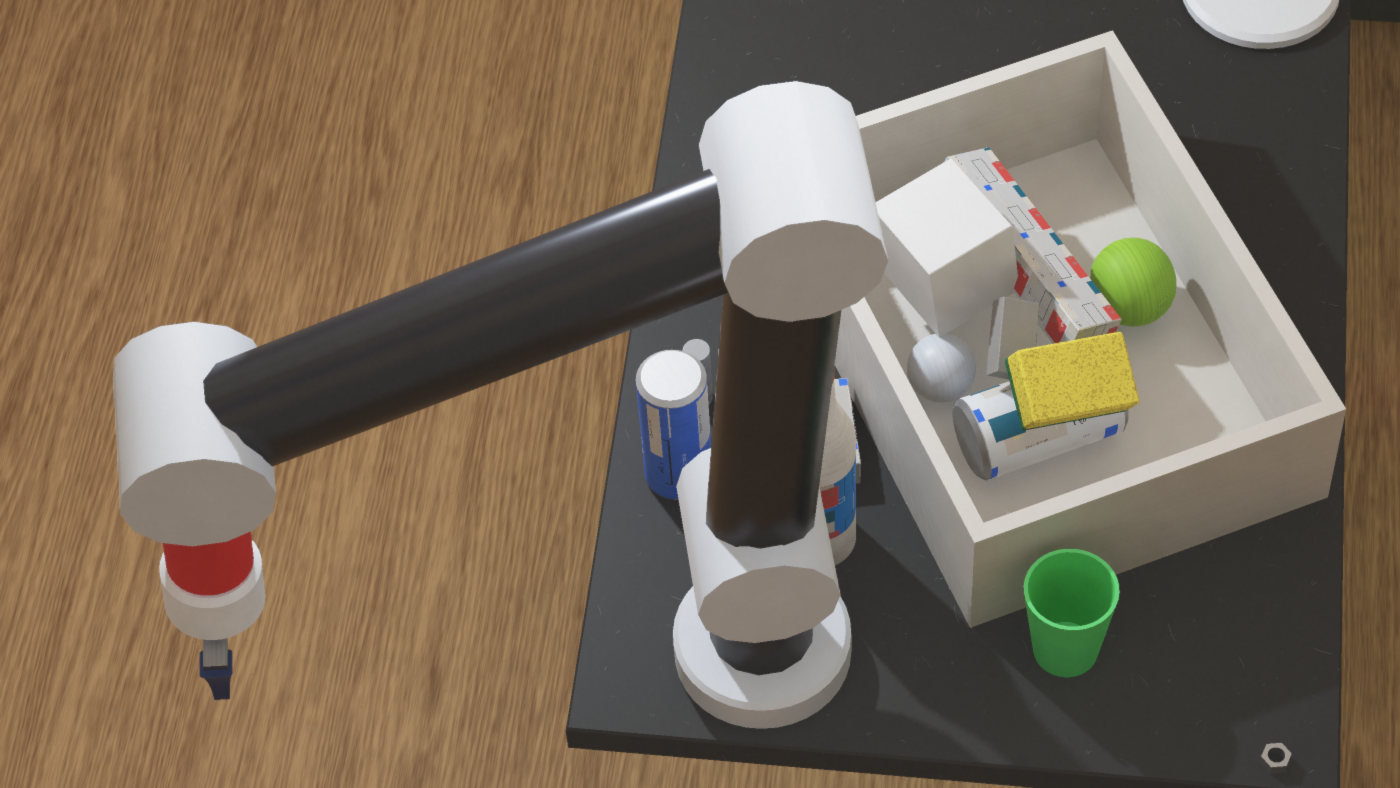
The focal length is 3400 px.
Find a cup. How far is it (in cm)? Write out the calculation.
Pixel: (1069, 609)
Edge pixels: (1071, 549), (1071, 676)
Span in the image = 676 - 549 = 127 px
Physical span ≈ 9.6 cm
Distance from the camera = focal length · physical span / span in the image = 3400 · 9.6 / 127 = 257.0 cm
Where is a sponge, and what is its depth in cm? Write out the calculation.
Pixel: (1072, 380)
Edge pixels: (1012, 392), (1131, 369)
Span in the image = √((1131 - 1012)² + (392 - 369)²) = 121 px
Physical span ≈ 9.3 cm
Distance from the camera = focal length · physical span / span in the image = 3400 · 9.3 / 121 = 261.3 cm
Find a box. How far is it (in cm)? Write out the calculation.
Pixel: (947, 247)
Edge pixels: (908, 183), (983, 309)
Span in the image = √((983 - 908)² + (309 - 183)²) = 147 px
Physical span ≈ 11.5 cm
Distance from the camera = focal length · physical span / span in the image = 3400 · 11.5 / 147 = 266.0 cm
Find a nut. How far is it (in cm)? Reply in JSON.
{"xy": [1278, 751], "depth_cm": 247.9}
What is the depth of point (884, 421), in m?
2.598
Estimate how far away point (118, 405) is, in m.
2.220
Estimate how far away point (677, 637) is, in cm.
252.0
